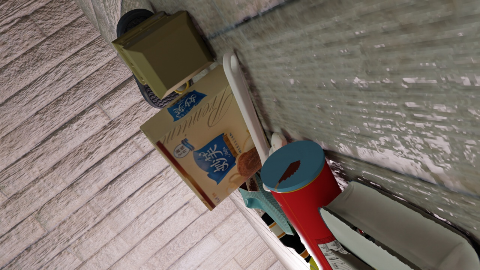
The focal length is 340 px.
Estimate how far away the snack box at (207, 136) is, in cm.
55.4
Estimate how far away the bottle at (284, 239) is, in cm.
98.9
